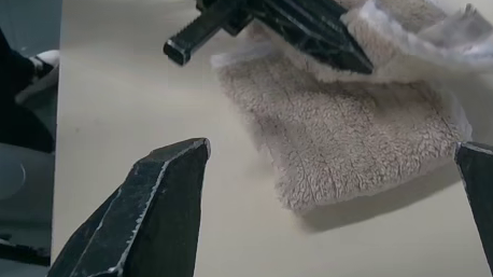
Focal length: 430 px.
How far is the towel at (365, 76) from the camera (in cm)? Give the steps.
True size ≈ 14.9 cm
Endpoints: (252, 135), (481, 17)
Size in the image = √((481 - 252)² + (135 - 17)²) = 258 px
Distance from the camera = focal length × true size / size in the image = 430 × 14.9 / 258 = 24.8 cm
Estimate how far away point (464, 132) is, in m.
0.24
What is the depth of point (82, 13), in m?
0.33
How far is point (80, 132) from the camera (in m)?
0.27
